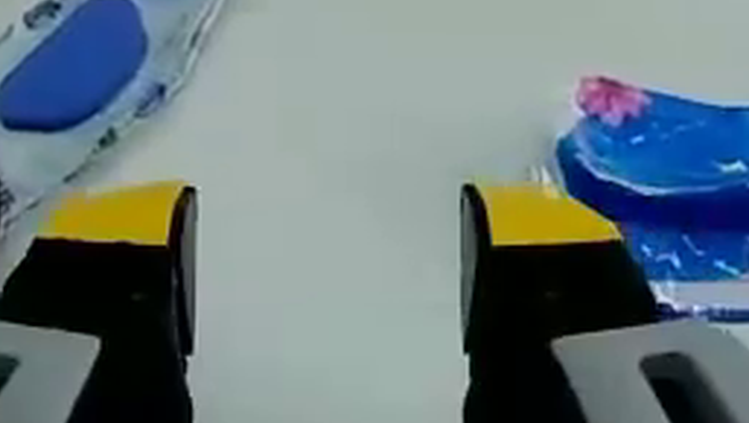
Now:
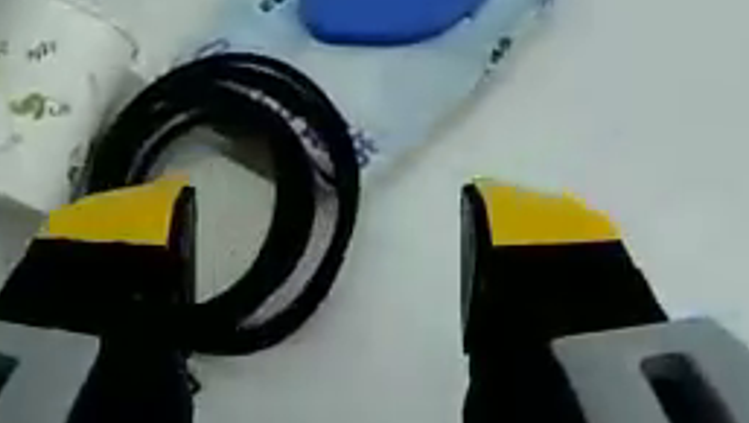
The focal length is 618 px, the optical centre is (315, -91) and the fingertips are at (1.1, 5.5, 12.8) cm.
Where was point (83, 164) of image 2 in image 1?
out of view
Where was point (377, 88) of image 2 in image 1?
[25, 161]
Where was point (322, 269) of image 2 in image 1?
out of view
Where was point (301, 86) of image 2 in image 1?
out of view
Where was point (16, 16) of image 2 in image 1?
out of view
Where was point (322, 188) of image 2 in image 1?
out of view
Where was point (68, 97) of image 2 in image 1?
out of view
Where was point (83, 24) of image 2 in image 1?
out of view
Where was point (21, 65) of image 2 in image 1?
out of view
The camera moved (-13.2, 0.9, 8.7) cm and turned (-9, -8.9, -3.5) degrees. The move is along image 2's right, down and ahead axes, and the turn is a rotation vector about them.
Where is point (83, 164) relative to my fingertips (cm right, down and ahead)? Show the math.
In image 1: out of view, so can't triangulate
Depth ~ 20.9 cm
Right of the camera ~ -8.9 cm
Down from the camera ~ 9.8 cm
Offset = (right, down, depth) - fingertips = (-8.9, 9.8, 20.9) - (1.1, 5.5, 12.8) = (-10.0, 4.3, 8.1) cm
Would closing now pinch that exact spot? no
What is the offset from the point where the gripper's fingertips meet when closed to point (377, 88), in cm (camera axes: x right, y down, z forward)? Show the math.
In image 1: (25, 161)
Lens distortion: too large to triangulate
Depth ~ 22.5 cm
Right of the camera ~ 2.3 cm
Down from the camera ~ 6.8 cm
Offset = (right, down, depth) - fingertips = (2.3, 6.8, 22.5) - (1.1, 5.5, 12.8) = (1.2, 1.3, 9.7) cm
Would closing now pinch that exact spot? no
